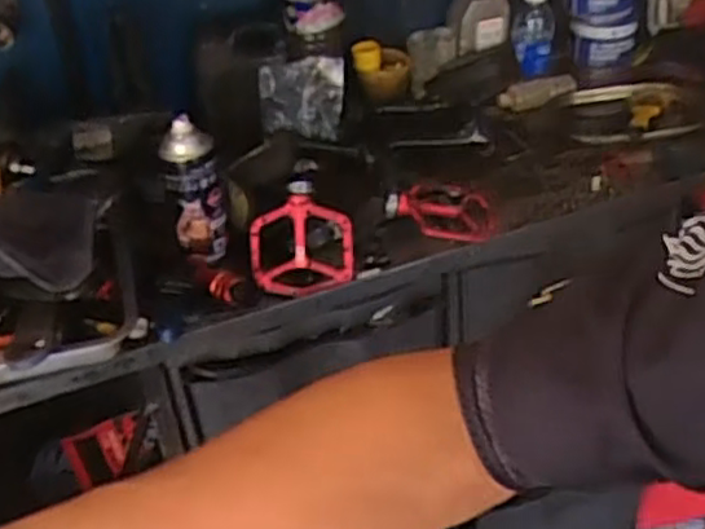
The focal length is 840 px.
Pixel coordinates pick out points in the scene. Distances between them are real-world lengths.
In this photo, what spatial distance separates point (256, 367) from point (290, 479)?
57.7cm

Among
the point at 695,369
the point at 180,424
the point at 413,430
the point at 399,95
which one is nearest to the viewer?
the point at 695,369

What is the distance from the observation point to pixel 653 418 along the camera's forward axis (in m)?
0.313

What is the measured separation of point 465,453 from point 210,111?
0.890 m

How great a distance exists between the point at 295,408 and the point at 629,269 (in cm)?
77.0

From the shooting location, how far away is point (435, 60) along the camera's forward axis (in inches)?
49.04

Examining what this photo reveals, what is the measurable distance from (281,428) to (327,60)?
33.16 inches

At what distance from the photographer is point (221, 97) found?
1.162m

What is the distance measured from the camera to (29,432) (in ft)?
4.592

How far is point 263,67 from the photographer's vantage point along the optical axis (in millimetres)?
1097

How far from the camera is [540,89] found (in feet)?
4.080

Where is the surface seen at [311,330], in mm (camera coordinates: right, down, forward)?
(-47, 74, 941)

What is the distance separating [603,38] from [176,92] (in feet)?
2.160

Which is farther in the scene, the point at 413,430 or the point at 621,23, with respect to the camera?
the point at 621,23

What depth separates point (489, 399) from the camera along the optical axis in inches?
14.59

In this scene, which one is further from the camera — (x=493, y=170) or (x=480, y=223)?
(x=493, y=170)

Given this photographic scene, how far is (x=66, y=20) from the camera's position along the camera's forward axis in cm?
104.1

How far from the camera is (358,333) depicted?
0.969m

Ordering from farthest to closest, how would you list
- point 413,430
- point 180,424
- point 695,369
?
point 180,424
point 413,430
point 695,369

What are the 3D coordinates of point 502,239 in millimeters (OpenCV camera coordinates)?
(171, -28, 968)

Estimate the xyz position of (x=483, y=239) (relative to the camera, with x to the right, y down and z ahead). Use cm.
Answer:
(14.7, -2.8, 95.5)

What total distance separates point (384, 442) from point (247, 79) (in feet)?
2.774

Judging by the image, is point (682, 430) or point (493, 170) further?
point (493, 170)
